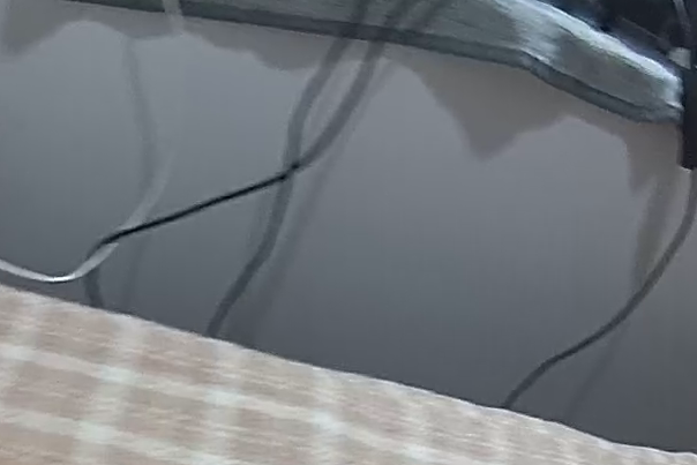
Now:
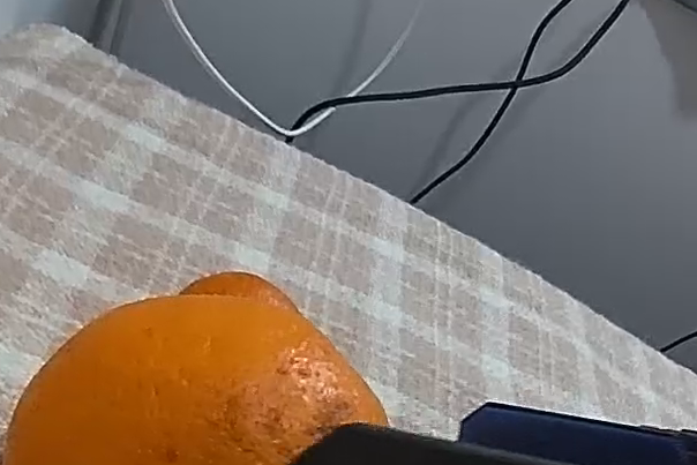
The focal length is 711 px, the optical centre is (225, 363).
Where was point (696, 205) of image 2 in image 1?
[521, 238]
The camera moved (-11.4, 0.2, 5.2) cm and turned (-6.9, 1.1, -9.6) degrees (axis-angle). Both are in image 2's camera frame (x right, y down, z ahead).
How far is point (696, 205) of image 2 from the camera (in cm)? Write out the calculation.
Same point in image 1: (521, 238)
Lens distortion: too large to triangulate
Estimated depth ≈ 41.7 cm
